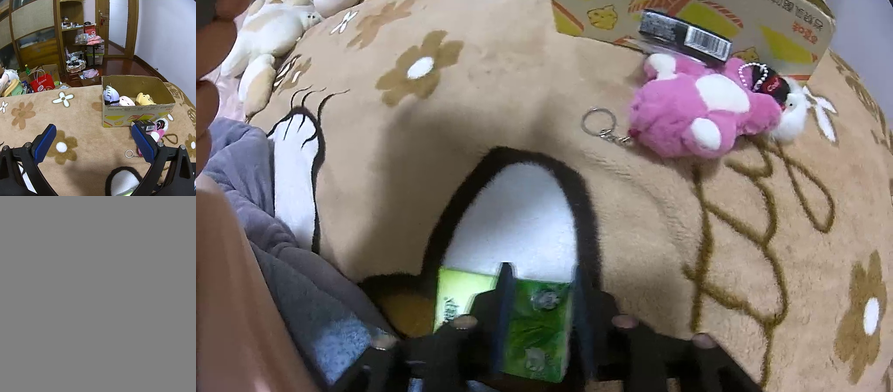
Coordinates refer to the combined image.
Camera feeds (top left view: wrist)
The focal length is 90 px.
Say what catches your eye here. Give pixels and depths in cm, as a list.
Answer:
- red shopping bag [42,84]: 79.2 cm
- blanket [72,120]: 30.9 cm
- box [137,109]: 22.8 cm

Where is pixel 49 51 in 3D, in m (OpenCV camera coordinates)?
(-0.674, -0.656, 1.057)

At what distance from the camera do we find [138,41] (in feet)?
5.426

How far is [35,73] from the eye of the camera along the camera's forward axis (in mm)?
795

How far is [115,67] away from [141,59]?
697mm

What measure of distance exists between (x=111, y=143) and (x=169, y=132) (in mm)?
236

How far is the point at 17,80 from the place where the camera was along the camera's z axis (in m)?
0.574

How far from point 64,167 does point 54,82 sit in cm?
94.8

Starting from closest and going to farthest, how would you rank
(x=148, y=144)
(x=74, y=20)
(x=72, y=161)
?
(x=148, y=144) → (x=72, y=161) → (x=74, y=20)

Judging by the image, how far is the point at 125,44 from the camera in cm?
175.8

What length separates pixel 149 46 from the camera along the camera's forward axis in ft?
4.592

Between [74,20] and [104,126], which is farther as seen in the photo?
[74,20]

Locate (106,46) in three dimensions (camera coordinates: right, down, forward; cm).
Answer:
(18.4, -104.8, 170.5)

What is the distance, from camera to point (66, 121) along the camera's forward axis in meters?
0.305

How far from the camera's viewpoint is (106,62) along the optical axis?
5.717ft

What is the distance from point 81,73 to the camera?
1.149 m

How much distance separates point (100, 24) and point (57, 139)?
1.827 meters

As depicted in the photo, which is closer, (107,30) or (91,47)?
(91,47)
